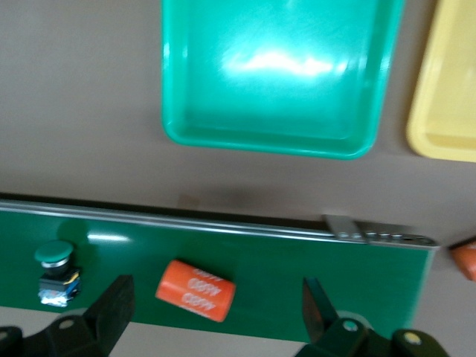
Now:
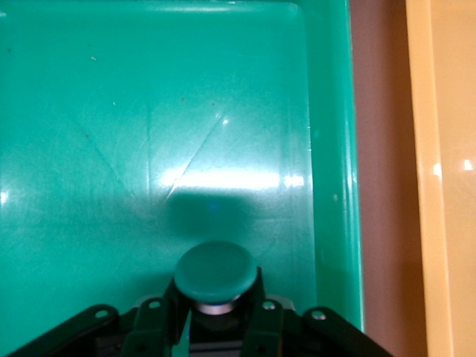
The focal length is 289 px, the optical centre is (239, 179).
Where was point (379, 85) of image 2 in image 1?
out of view
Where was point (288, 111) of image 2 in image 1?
out of view
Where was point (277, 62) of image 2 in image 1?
out of view
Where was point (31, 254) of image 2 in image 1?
[211, 14]
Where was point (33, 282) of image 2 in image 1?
[211, 30]
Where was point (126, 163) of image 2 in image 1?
out of view
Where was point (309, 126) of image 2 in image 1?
out of view
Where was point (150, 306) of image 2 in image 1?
on the gripper
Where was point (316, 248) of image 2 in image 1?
[371, 25]
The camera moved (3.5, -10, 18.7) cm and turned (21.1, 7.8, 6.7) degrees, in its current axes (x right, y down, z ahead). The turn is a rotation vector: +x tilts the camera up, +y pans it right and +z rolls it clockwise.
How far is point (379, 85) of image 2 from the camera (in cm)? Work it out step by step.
In image 1: out of view, so can't triangulate
Depth ~ 19.6 cm
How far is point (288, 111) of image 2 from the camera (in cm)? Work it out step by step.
In image 1: out of view, so can't triangulate
Depth ~ 19.3 cm
